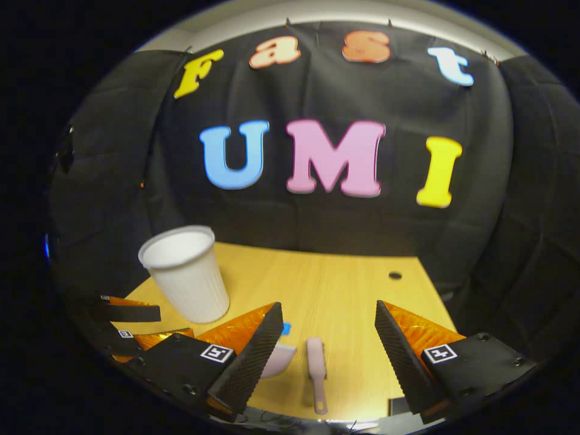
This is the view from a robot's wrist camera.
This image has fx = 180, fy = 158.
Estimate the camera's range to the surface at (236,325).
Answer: Maybe 9.6 centimetres.
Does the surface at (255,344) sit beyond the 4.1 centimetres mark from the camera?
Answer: Yes
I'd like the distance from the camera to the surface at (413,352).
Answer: I'd say 4.7 centimetres.
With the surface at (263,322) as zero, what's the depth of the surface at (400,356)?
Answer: Looks like -4.7 centimetres.
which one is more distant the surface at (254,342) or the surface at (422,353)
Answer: The more distant is the surface at (254,342).
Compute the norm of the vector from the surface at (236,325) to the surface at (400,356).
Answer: Around 10.4 centimetres, point to point.
